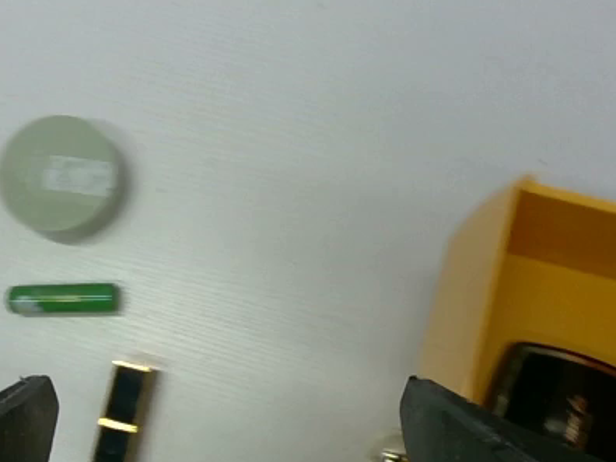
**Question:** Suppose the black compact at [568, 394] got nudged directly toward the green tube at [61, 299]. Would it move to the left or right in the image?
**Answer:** left

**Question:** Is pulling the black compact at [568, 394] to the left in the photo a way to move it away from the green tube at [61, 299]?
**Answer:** no

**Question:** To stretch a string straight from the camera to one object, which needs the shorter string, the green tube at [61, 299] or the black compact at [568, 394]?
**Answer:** the black compact

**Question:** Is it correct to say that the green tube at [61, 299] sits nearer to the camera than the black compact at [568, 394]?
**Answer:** no

